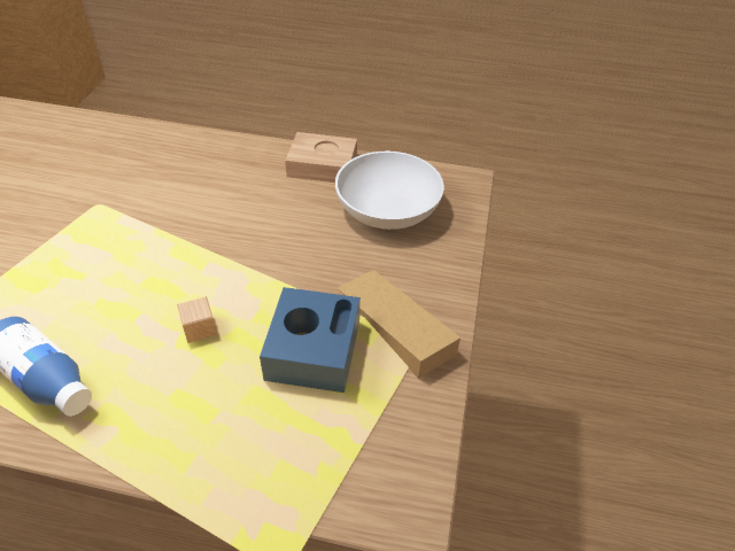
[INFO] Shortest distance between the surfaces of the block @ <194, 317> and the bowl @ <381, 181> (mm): 211
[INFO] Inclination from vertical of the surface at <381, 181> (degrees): 54
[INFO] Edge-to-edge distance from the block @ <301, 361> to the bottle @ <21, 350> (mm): 164
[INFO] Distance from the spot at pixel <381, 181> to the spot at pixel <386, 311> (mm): 241
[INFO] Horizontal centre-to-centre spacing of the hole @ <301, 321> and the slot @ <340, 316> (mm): 42
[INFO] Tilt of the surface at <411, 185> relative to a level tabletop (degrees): 40
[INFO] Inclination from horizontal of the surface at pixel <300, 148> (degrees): 0
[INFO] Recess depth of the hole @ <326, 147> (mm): 4
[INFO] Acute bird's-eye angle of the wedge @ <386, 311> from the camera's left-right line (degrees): 55
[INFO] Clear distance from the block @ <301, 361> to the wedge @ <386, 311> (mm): 8
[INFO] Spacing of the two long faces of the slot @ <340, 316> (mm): 18
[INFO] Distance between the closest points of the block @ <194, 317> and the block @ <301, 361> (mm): 66
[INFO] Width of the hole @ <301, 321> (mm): 37
